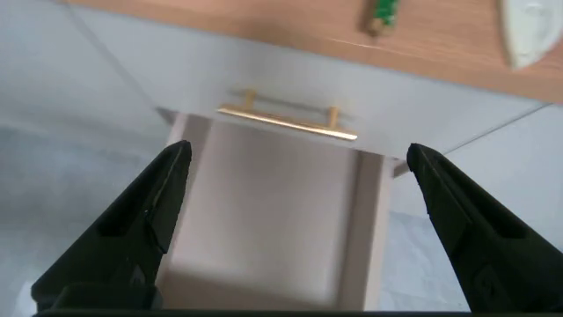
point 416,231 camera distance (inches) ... 36
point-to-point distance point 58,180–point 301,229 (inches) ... 33
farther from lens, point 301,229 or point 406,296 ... point 406,296
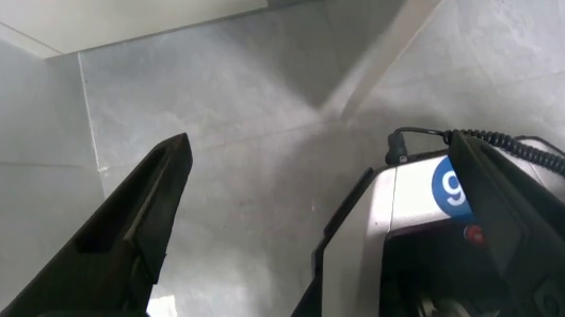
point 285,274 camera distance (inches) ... 28
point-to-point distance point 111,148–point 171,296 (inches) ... 13
